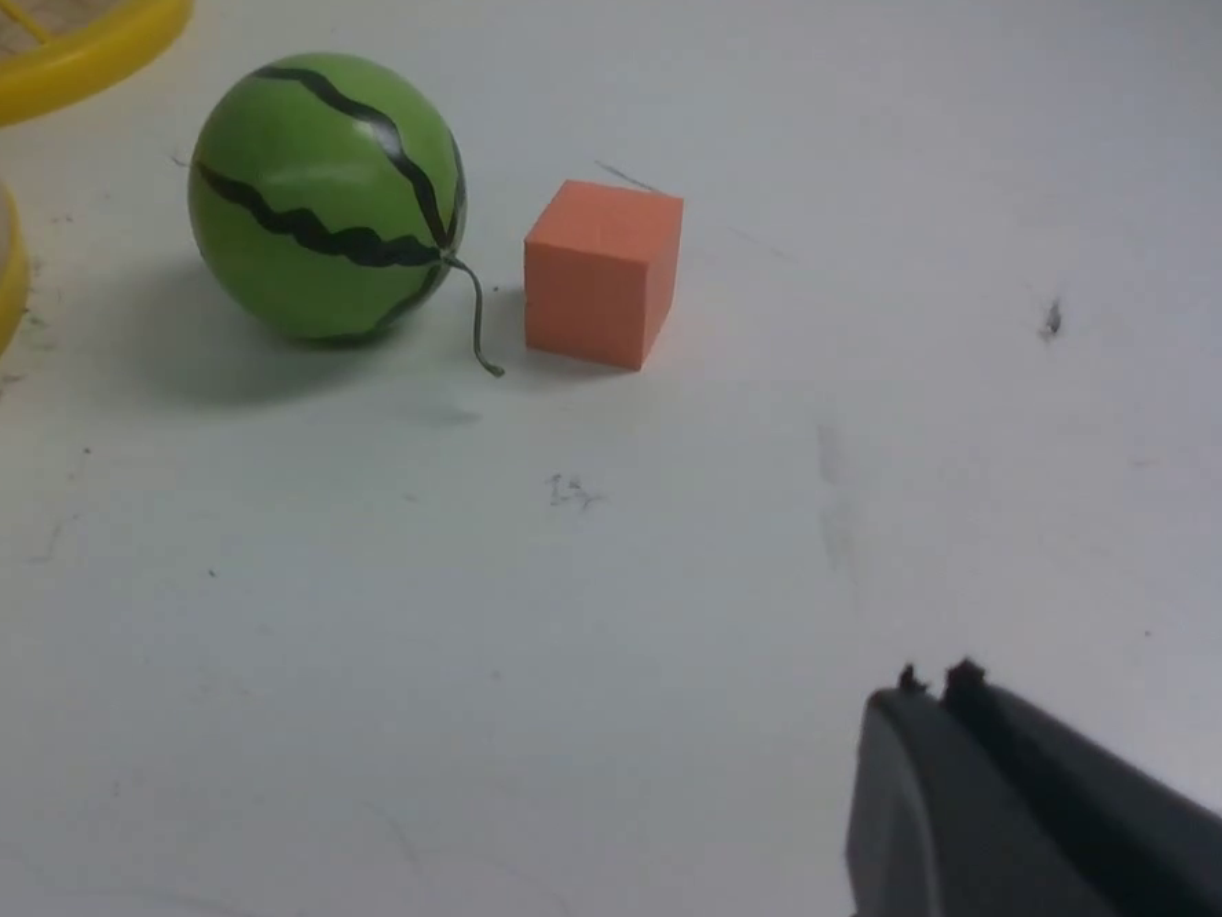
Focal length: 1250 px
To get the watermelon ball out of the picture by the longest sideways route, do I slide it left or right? right
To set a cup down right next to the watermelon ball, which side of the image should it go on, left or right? left
